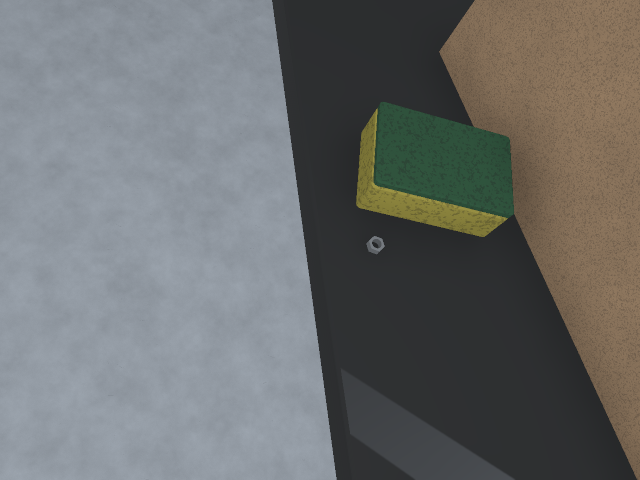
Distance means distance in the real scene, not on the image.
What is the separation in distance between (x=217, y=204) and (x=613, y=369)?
1.013 meters

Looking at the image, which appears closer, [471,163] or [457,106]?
[471,163]

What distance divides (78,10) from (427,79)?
1.188 metres

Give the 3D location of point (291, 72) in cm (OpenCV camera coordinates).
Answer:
(-2.1, -12.1, 44.7)

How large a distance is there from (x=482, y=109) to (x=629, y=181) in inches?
5.27

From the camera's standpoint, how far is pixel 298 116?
16.94 inches

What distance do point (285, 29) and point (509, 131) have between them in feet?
0.593

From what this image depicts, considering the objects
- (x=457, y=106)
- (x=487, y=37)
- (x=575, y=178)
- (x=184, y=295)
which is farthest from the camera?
(x=184, y=295)

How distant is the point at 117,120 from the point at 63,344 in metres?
0.492

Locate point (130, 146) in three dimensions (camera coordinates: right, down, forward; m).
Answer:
(-0.399, -0.197, 1.300)

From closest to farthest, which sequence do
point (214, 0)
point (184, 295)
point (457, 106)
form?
point (457, 106), point (184, 295), point (214, 0)

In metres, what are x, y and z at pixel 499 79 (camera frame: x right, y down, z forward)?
(0.127, -0.113, 0.435)

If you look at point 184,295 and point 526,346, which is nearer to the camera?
point 526,346

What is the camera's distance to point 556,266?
418 mm

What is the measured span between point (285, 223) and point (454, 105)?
88.3 cm

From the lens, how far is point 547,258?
424mm

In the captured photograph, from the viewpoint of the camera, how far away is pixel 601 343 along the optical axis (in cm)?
39.4

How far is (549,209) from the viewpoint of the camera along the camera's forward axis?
0.414 metres

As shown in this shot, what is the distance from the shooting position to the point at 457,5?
52.2cm

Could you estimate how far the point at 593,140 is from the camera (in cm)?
37.2

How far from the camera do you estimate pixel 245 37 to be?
1513 mm

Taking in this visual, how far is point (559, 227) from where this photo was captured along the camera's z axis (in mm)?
409
